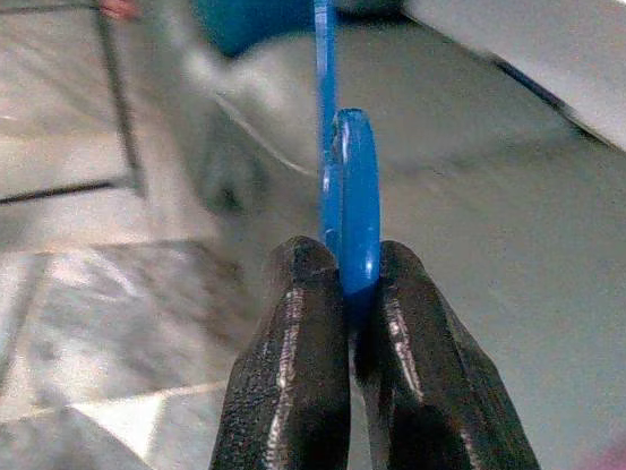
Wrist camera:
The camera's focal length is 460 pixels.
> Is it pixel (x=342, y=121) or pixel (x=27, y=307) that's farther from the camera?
It would be pixel (x=27, y=307).
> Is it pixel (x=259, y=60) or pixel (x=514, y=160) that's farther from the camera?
It would be pixel (x=259, y=60).
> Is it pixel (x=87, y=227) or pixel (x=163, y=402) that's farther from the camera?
It would be pixel (x=87, y=227).
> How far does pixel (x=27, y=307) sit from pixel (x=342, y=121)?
It comes to 0.863 m.
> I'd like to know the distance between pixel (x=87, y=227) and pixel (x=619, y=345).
The distance is about 0.861 m.
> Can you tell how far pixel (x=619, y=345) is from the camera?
Depth: 0.264 m.
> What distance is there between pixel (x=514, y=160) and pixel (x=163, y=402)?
0.632 m or so.
